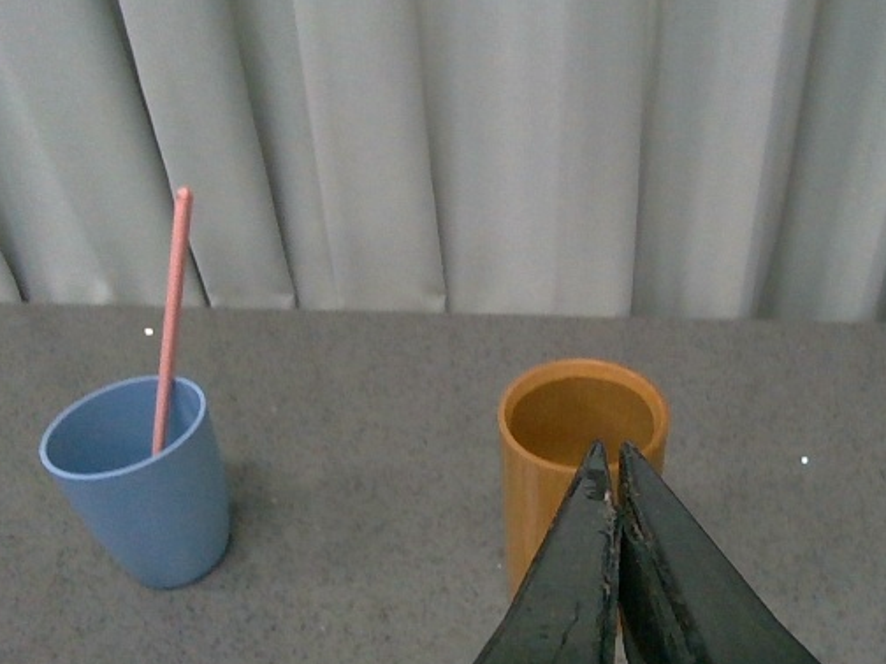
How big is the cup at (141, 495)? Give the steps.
Actual size ≈ 11.9 cm
Endpoints: (112, 385), (165, 587)
Size in pixels = √((165 - 112)² + (587 - 385)²) = 209 px
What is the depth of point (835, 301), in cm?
64.9
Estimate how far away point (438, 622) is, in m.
0.380
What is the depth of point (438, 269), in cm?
63.8
